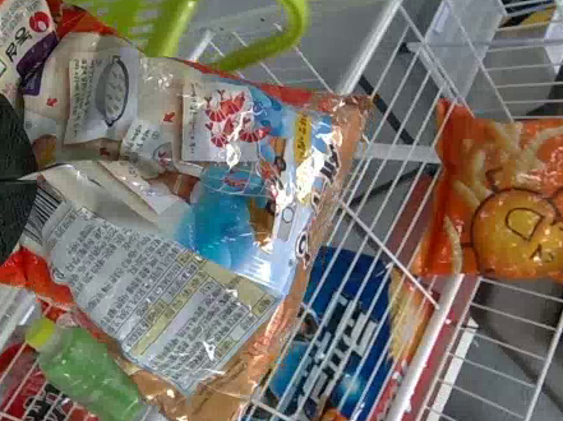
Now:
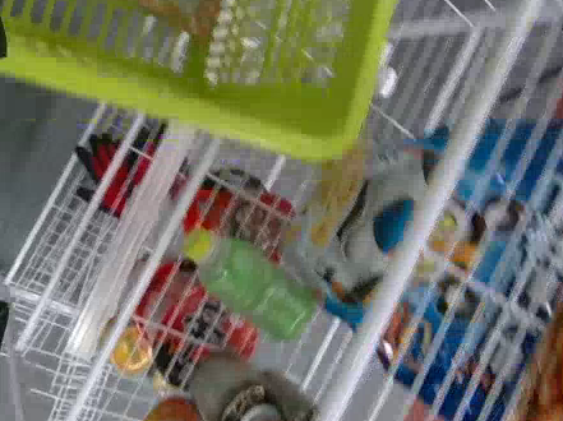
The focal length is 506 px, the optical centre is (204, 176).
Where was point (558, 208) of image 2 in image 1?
[341, 325]
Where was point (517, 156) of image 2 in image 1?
[320, 277]
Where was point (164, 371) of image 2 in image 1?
out of view
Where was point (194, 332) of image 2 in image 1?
[35, 414]
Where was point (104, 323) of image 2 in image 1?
out of view
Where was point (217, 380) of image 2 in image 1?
out of view
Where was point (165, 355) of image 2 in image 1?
out of view
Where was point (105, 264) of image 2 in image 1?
out of view
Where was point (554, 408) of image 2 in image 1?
out of view
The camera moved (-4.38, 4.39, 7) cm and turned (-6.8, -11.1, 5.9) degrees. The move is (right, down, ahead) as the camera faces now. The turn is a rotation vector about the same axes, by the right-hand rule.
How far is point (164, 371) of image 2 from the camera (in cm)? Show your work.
Match in image 1: out of view, so can't triangulate
Depth by eye ≈ 55.2 cm
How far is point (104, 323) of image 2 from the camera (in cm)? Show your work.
Match in image 1: out of view, so can't triangulate
Depth by eye ≈ 74.6 cm
